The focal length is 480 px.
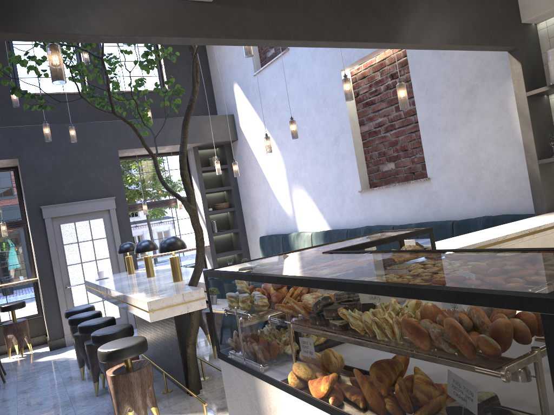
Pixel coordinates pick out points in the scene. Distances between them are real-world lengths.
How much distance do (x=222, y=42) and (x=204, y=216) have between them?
6620 millimetres

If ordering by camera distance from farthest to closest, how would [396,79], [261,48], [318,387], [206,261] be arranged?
[206,261]
[261,48]
[396,79]
[318,387]

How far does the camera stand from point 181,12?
8.14ft

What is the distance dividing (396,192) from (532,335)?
4.91 metres

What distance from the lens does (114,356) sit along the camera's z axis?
3.52 metres

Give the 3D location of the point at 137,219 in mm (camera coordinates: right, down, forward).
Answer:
(-2586, 131, 8904)

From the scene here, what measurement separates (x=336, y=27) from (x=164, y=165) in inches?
266

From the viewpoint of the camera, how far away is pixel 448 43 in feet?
11.3

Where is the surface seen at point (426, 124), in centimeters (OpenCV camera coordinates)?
(160, -94, 514)

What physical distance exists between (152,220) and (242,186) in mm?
1817

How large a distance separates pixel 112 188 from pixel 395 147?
4.74 metres

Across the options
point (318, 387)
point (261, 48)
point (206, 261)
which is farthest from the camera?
point (206, 261)

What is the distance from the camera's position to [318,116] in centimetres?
682

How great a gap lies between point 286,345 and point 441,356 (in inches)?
30.1

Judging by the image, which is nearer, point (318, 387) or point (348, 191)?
point (318, 387)

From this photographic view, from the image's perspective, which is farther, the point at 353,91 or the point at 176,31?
the point at 353,91

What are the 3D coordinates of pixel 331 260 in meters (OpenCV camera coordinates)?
(0.23, 0.20, 1.99)

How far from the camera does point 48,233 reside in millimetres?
7442

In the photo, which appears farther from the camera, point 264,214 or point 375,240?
point 264,214

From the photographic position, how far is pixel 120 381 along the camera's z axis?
3.55m

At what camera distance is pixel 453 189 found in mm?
4968

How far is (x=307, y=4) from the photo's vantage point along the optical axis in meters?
2.87

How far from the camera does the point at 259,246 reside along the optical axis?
908 centimetres
